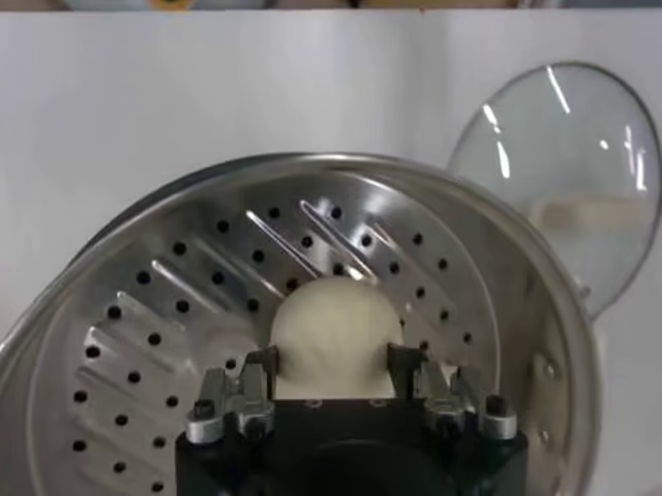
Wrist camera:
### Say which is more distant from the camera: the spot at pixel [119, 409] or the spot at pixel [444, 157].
the spot at pixel [444, 157]

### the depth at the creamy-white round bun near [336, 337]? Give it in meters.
approximately 0.230 meters

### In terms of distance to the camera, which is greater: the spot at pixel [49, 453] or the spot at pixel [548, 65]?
the spot at pixel [548, 65]

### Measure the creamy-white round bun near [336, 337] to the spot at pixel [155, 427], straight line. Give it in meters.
approximately 0.113 meters

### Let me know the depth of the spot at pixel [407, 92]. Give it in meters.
approximately 0.410 meters

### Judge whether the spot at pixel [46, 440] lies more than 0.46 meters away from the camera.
no

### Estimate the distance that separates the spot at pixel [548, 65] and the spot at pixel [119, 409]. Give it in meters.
approximately 0.482 meters

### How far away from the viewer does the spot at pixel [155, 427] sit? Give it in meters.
approximately 0.238 meters

